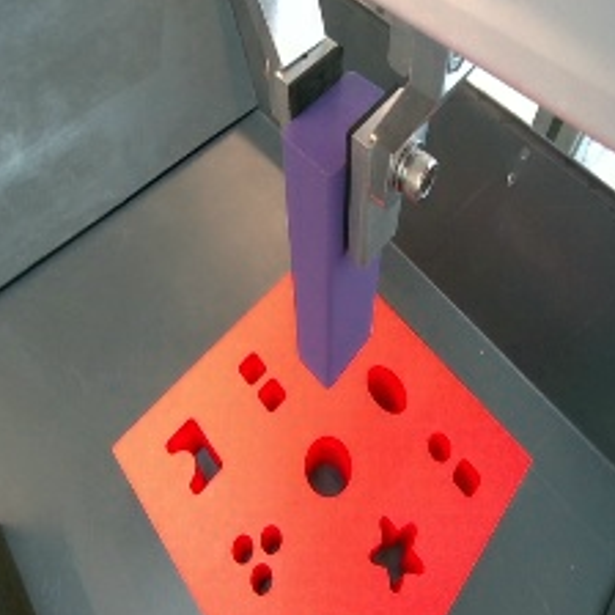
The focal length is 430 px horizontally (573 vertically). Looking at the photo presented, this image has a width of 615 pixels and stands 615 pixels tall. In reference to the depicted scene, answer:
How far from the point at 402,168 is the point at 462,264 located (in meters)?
0.337

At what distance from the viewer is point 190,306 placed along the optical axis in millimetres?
439

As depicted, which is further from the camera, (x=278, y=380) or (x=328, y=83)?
(x=278, y=380)

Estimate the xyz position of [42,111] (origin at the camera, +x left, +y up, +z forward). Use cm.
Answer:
(26.8, 14.9, 43.2)

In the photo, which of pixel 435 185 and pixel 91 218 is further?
pixel 91 218

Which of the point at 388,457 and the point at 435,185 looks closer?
the point at 388,457

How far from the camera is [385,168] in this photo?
0.113 m

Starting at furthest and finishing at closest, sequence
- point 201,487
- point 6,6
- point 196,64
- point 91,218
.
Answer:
point 196,64, point 91,218, point 6,6, point 201,487

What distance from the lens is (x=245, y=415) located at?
338 mm

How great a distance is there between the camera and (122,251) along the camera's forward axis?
467 millimetres

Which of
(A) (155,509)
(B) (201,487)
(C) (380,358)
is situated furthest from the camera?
(C) (380,358)

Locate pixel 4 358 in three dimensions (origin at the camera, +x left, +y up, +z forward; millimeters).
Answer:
(290, -36, 412)

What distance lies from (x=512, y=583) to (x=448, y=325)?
0.181 meters

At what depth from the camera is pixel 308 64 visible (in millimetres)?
128

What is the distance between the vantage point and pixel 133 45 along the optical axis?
1.549 feet

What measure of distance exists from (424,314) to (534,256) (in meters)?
0.113

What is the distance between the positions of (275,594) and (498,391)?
0.249 meters

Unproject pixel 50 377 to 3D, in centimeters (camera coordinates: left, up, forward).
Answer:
(24.0, -4.9, 40.4)

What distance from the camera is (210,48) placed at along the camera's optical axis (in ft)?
1.728

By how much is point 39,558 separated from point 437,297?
39.7 cm

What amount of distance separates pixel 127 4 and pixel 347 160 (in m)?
0.449

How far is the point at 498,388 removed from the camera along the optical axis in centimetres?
40.5

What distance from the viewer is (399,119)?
0.365 feet
